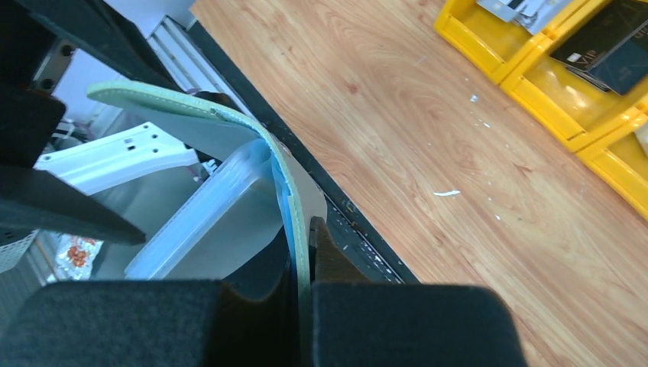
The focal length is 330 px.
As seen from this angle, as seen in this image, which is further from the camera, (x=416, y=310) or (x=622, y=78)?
(x=622, y=78)

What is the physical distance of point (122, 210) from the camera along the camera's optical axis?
24.77 inches

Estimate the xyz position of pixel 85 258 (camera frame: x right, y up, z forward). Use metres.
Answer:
(-0.467, -0.151, 0.644)

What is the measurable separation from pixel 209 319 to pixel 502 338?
28 millimetres

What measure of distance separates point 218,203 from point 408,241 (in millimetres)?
403

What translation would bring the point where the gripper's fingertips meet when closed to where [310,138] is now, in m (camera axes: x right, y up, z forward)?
(-0.010, 0.087, 0.372)

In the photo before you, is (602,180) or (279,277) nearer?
(279,277)

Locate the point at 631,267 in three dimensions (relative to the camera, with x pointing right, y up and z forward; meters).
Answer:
(0.370, -0.103, 0.389)

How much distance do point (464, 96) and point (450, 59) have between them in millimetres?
58

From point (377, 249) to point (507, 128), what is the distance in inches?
9.56

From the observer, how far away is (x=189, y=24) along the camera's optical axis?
64.0 centimetres

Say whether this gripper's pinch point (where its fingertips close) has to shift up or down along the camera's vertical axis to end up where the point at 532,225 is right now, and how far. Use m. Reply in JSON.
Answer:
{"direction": "down", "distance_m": 0.037}

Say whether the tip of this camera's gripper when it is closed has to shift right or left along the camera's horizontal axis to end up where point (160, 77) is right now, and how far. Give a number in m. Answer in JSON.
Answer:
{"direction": "left", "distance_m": 0.064}

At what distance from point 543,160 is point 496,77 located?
12.3 cm

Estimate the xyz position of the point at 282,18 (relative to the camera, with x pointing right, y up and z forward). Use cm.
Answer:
(-6.5, 27.2, 54.7)

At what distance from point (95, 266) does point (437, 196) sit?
653mm

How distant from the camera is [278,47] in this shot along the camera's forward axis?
1.794 ft

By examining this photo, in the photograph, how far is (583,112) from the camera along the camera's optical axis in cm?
40.8

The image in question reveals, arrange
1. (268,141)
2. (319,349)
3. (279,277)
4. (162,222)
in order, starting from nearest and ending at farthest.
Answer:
(319,349) → (279,277) → (268,141) → (162,222)

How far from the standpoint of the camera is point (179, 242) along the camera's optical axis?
0.105 m

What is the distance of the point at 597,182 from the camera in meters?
0.402

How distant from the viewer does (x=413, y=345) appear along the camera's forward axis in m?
0.030

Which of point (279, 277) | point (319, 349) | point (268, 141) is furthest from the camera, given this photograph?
point (268, 141)

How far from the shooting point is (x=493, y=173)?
439 millimetres

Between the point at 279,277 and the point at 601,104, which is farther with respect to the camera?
the point at 601,104

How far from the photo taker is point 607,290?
0.394m

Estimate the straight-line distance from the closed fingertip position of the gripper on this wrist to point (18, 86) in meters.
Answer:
0.151
